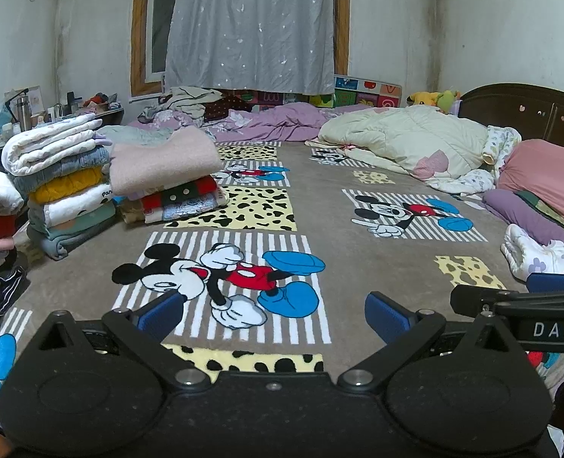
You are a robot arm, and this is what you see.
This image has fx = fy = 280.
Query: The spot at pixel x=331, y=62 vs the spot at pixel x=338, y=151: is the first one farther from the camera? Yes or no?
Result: yes
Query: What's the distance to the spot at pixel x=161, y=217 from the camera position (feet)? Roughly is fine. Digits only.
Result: 2
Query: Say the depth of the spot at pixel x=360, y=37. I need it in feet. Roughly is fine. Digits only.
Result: 5
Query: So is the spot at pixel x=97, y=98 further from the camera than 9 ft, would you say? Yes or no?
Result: no
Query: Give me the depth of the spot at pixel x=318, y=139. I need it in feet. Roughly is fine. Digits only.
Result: 5
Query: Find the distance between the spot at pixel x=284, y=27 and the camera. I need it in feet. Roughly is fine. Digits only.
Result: 5
